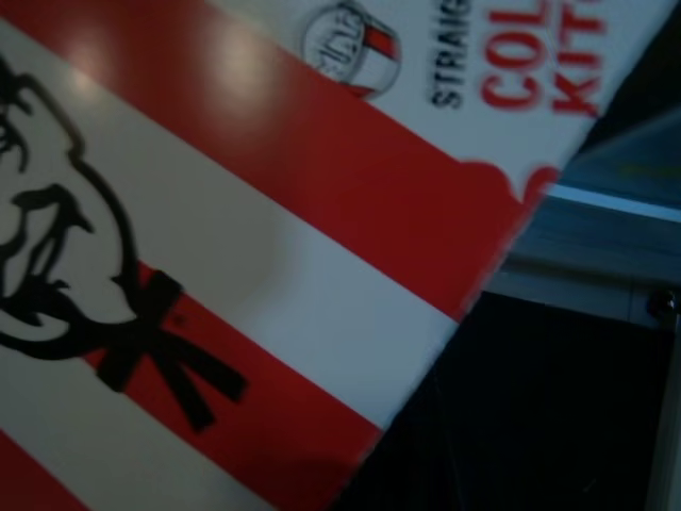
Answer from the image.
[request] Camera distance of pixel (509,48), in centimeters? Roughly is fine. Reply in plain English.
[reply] The camera is 8cm from pixel (509,48).
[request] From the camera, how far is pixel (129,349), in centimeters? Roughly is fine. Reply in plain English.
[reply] 8cm, roughly.
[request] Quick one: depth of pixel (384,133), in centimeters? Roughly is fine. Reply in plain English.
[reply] Close to 9cm.
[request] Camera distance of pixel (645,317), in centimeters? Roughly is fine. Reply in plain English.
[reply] About 71cm.
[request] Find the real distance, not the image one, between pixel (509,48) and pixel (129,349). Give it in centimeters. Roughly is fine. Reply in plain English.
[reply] Close to 9cm.
